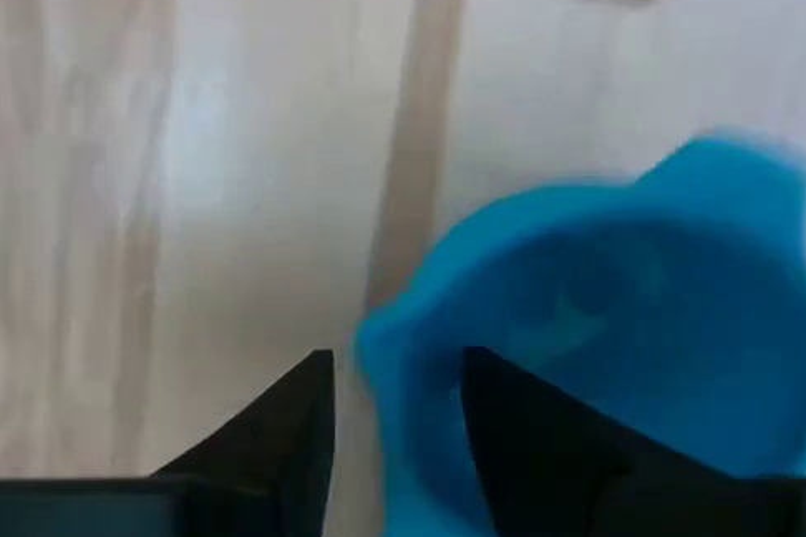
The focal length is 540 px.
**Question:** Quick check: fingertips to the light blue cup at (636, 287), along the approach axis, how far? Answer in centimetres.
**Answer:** Approximately 0.8 centimetres

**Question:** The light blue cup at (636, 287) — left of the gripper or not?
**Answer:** No

